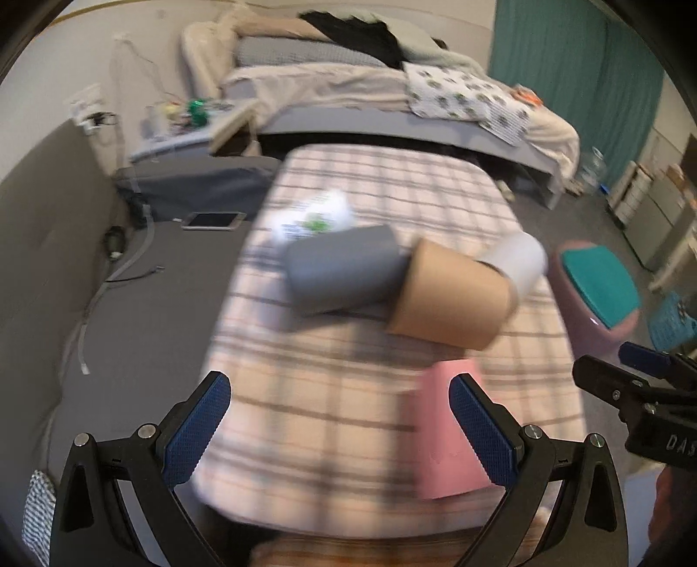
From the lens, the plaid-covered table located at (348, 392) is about 21.2 centimeters away.
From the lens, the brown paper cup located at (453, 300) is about 18.3 centimeters away.
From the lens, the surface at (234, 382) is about 21.4 centimeters away.
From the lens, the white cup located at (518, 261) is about 21.0 centimeters away.
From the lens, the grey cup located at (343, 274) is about 20.9 centimeters away.
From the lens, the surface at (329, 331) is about 24.5 centimeters away.
